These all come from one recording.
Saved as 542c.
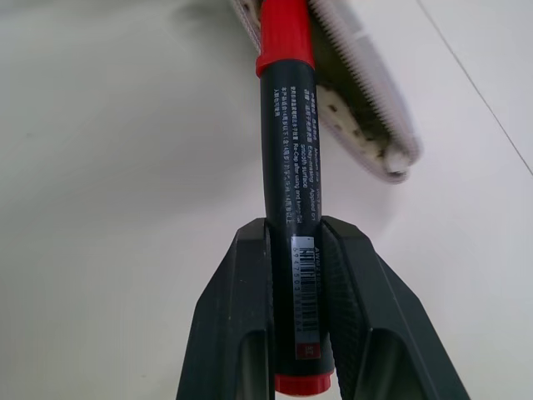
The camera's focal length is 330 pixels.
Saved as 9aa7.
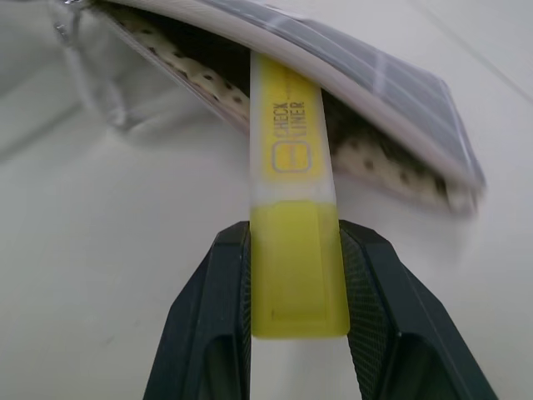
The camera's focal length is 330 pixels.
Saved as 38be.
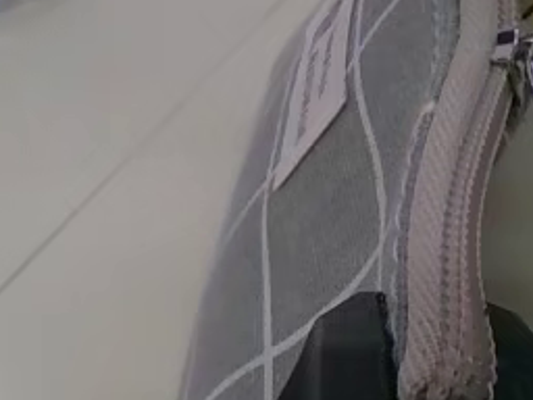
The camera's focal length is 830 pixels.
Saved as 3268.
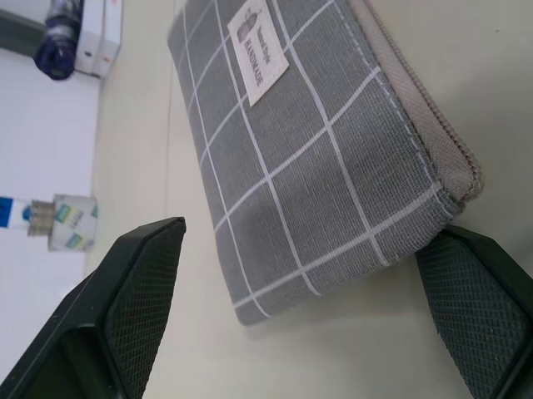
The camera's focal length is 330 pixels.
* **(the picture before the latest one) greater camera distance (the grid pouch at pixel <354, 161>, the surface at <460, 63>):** The grid pouch at pixel <354, 161>
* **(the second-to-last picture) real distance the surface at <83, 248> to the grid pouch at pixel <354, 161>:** 16.2 cm
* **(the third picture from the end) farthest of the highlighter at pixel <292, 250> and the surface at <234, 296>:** The highlighter at pixel <292, 250>
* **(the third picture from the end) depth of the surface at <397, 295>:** 6.3 cm
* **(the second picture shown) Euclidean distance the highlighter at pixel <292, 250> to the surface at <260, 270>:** 1.0 cm
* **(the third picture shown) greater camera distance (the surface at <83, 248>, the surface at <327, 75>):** The surface at <83, 248>
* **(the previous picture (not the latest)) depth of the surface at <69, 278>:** 26.8 cm
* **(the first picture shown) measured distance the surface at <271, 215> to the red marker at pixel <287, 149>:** 1.8 cm
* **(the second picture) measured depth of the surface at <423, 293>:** 6.4 cm
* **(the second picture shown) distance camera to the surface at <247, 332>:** 6.6 cm
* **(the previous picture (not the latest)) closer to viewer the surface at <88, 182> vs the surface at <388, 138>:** The surface at <388, 138>
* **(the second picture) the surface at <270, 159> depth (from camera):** 9.9 cm
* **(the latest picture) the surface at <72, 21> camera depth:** 48.7 cm
